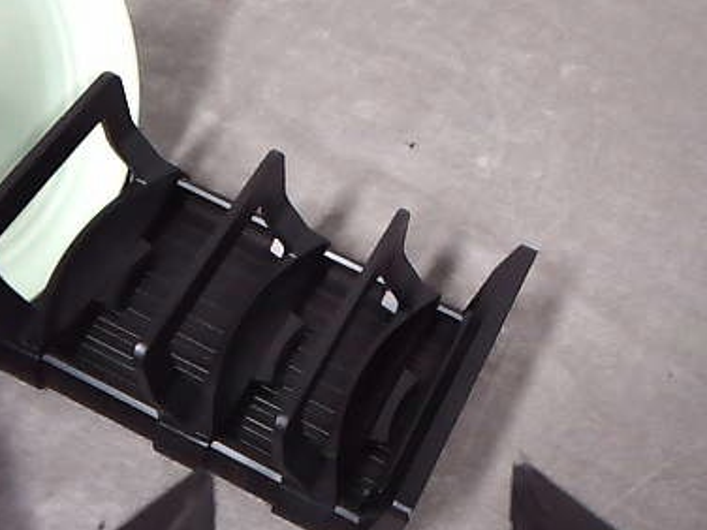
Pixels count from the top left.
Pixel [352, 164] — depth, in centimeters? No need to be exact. 43
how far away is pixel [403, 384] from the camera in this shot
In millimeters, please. 357
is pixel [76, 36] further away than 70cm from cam Nope.
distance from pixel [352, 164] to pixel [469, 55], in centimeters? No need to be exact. 10
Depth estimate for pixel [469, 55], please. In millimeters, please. 480
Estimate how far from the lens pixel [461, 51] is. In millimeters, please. 480
